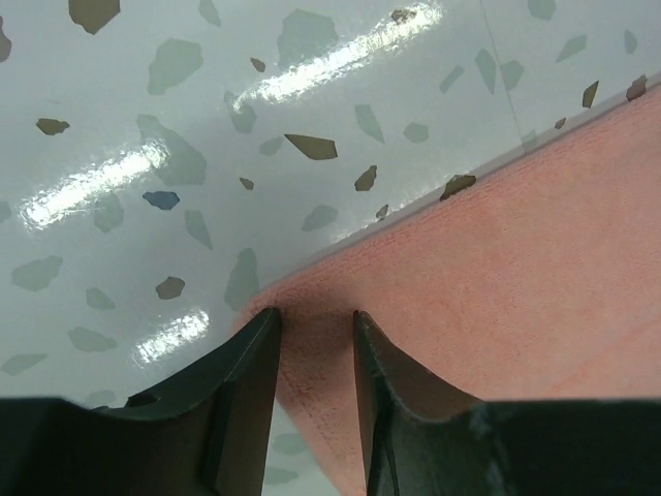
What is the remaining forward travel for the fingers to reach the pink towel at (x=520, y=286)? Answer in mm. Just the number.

17

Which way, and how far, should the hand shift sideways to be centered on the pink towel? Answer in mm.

right 83

